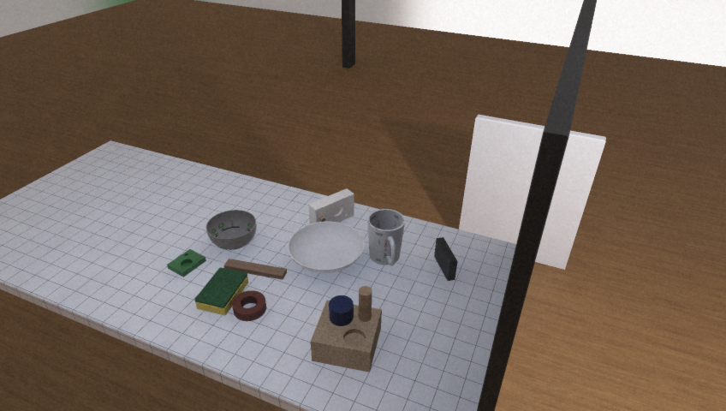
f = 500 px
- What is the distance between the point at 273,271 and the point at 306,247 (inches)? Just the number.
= 4.1
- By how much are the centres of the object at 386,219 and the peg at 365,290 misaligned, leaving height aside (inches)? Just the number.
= 9.4
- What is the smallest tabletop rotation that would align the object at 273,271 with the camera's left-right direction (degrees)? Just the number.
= 14
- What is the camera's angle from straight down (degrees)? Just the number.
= 55
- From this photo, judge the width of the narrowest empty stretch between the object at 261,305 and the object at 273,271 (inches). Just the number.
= 2.4
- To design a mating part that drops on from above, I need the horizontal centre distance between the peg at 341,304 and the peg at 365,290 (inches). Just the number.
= 1.7
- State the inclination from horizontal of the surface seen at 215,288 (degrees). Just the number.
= 0
